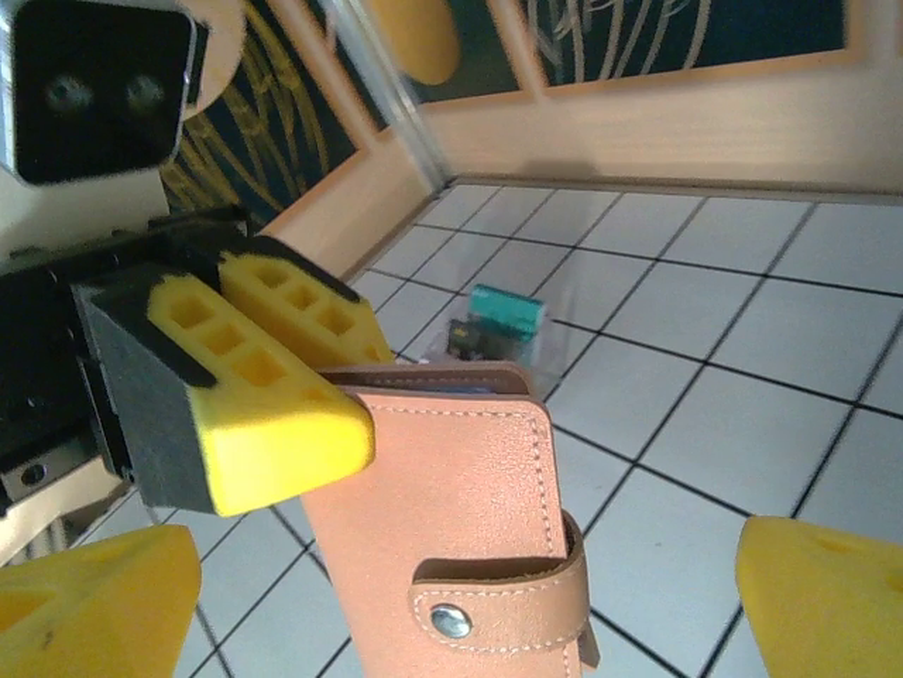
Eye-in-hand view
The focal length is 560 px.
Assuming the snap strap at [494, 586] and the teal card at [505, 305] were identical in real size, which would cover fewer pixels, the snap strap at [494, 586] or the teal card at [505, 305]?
The teal card

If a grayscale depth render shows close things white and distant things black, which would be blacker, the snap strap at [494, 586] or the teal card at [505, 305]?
The teal card

